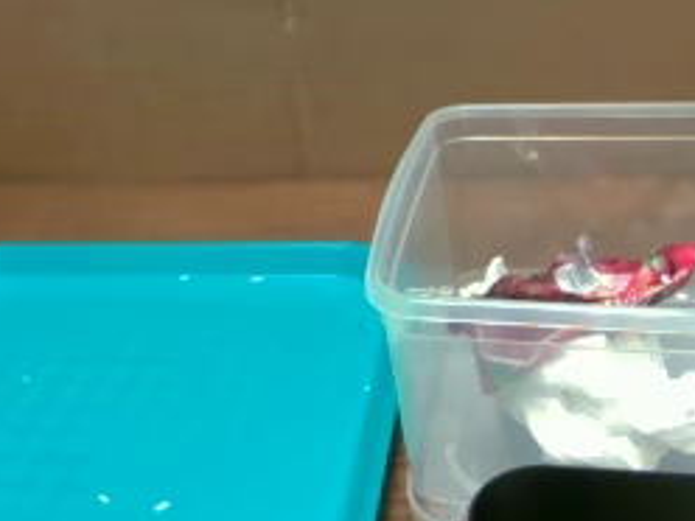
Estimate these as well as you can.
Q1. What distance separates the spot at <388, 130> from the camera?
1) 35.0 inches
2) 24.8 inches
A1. 2

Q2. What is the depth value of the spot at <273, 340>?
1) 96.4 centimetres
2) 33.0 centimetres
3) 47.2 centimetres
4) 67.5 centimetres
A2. 3

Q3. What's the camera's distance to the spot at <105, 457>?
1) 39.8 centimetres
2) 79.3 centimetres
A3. 1

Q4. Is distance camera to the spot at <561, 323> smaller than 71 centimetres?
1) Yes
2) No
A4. 1

